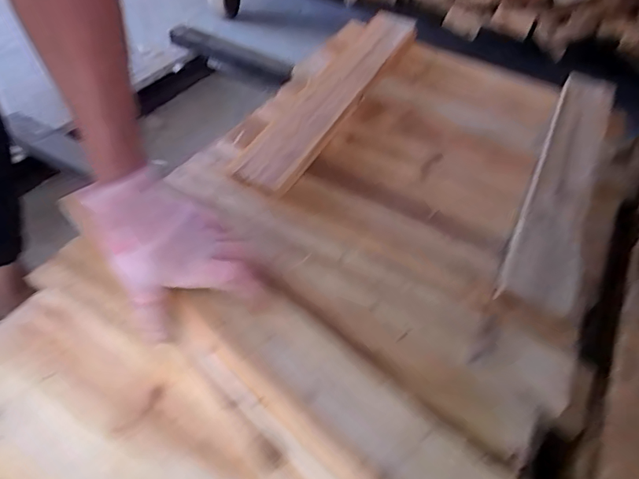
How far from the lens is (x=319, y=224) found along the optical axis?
0.541 metres

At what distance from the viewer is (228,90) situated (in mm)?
1175

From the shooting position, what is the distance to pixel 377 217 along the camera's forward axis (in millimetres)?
557

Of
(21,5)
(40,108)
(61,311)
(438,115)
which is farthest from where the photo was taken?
(40,108)

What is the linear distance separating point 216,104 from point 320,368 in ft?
3.180

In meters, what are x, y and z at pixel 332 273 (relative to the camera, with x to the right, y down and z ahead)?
(0.014, 0.037, 0.495)

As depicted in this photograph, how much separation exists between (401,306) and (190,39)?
2.923ft

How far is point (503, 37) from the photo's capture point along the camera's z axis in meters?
0.853

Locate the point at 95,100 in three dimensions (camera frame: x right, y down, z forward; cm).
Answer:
(-16.6, -10.3, 34.0)

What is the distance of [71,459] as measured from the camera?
14.33 inches

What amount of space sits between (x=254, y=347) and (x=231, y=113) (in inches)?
35.91

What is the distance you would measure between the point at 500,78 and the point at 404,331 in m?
0.544

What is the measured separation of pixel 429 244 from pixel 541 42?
0.593 meters

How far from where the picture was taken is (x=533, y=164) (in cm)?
62.1

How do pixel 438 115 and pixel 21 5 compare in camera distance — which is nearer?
pixel 21 5

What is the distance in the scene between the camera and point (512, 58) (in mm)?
888

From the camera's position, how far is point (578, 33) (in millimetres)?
801

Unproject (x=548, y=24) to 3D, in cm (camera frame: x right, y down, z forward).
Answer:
(41.8, -39.3, 83.9)

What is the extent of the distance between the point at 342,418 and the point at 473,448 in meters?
0.099

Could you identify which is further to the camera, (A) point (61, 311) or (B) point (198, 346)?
(A) point (61, 311)

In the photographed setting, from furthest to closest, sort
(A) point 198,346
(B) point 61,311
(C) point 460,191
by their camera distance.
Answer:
(C) point 460,191, (B) point 61,311, (A) point 198,346

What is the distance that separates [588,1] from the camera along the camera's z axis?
2.464ft

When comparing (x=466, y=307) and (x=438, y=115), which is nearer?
(x=466, y=307)
